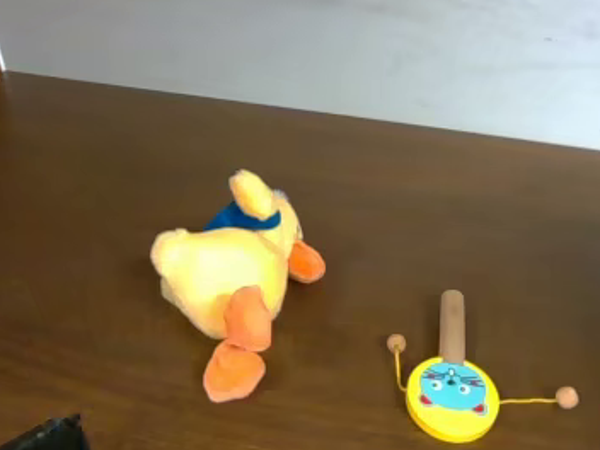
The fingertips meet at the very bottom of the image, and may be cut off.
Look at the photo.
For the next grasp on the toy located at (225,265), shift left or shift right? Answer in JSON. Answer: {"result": "left"}
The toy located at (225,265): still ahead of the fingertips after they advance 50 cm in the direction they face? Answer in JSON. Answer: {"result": false}
